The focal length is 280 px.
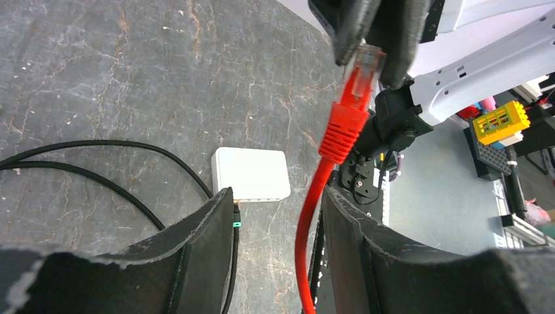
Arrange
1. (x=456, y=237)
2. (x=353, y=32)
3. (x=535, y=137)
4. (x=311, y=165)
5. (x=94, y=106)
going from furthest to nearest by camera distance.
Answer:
1. (x=535, y=137)
2. (x=456, y=237)
3. (x=311, y=165)
4. (x=94, y=106)
5. (x=353, y=32)

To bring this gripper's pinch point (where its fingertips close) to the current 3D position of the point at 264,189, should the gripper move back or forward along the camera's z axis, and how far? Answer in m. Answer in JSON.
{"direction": "forward", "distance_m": 0.228}

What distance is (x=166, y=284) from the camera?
5.8 cm

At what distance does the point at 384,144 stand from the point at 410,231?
0.178 meters

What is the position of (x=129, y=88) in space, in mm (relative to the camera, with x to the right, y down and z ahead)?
(-196, -90, 363)

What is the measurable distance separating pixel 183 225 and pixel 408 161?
584 mm

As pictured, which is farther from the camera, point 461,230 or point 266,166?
point 461,230

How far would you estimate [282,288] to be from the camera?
0.363 m

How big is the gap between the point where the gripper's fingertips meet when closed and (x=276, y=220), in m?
0.256

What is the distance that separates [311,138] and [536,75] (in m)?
0.298

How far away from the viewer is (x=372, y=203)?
49.3cm

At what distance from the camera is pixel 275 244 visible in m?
0.381

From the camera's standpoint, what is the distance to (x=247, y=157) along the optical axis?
381 mm

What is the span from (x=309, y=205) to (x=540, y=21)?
37.0 cm

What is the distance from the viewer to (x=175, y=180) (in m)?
0.348

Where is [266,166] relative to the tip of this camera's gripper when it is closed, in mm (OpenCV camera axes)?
(-19, -7, 242)

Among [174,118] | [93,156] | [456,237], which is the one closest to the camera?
[93,156]

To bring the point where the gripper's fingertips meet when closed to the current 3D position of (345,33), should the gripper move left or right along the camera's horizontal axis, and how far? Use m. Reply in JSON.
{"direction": "right", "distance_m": 0.023}

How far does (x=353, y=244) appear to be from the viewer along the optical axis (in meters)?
0.080

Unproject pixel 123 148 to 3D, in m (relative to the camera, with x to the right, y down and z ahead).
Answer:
(-0.187, -0.012, 0.332)

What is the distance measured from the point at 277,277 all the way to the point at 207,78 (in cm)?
30.0

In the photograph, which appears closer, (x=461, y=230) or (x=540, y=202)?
(x=461, y=230)

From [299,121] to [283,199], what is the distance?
147 mm

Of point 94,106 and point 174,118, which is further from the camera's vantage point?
point 174,118

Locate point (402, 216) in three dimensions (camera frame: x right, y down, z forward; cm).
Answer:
(22.3, 10.8, 52.3)

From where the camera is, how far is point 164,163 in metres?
0.350

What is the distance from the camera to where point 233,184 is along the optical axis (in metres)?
0.358
